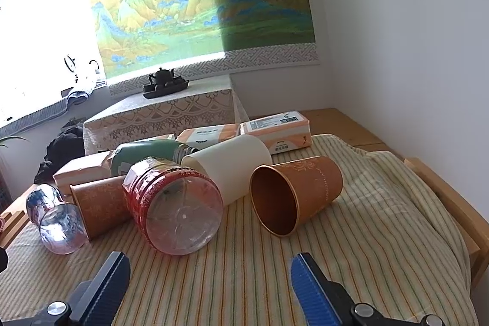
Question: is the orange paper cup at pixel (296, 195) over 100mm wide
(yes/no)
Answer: no

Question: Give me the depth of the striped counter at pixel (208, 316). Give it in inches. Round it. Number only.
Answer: 8

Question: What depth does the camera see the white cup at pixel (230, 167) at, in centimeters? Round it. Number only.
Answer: 29

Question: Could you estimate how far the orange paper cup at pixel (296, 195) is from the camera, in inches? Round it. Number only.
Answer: 9

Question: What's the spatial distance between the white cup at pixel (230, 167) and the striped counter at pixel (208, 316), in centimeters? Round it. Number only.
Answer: 16

